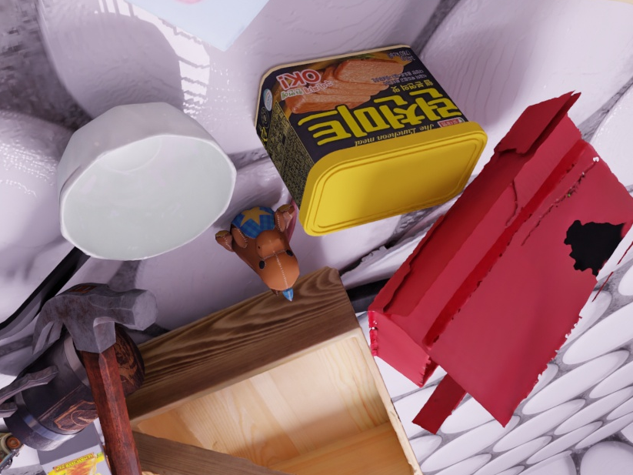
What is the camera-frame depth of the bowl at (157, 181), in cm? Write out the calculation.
Opposite edges: (57, 181), (235, 181)
Actual size across the line of sight ≈ 11.8 cm
Apparent size = 235 - 57 = 178 px
Focal length ≈ 710 px
Distance = focal length × actual size / apparent size = 710 × 11.8 / 178 = 47.1 cm
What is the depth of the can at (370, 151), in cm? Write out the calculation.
Opposite edges: (279, 174), (478, 123)
Actual size across the line of sight ≈ 14.5 cm
Apparent size = √((478 - 279)² + (174 - 123)²) = 205 px
Distance = focal length × actual size / apparent size = 710 × 14.5 / 205 = 50.2 cm
